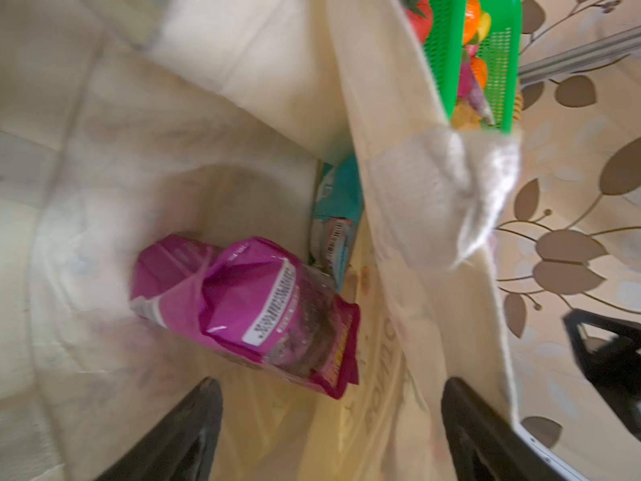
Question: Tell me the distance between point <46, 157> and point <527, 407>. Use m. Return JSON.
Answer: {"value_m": 0.982}

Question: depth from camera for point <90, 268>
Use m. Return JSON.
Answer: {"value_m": 0.222}

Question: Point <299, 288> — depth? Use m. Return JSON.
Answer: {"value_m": 0.191}

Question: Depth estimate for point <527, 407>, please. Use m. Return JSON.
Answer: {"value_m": 0.666}

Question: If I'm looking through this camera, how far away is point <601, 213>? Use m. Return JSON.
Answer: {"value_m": 0.593}

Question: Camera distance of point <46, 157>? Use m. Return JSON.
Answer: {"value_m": 0.202}

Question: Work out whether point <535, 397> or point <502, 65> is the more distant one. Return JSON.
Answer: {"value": "point <535, 397>"}

